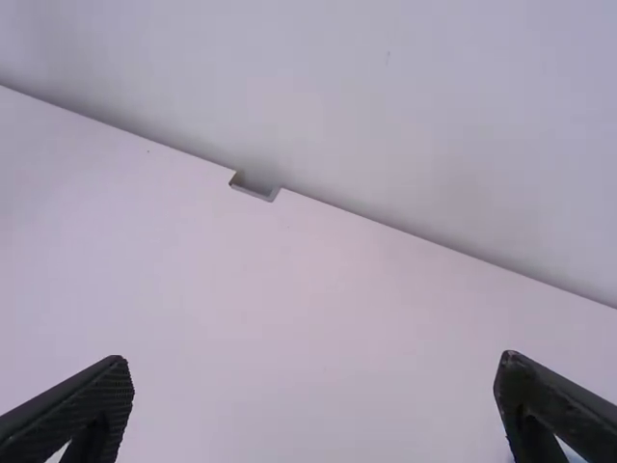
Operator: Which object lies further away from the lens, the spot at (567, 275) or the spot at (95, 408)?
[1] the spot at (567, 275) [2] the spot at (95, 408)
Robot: 1
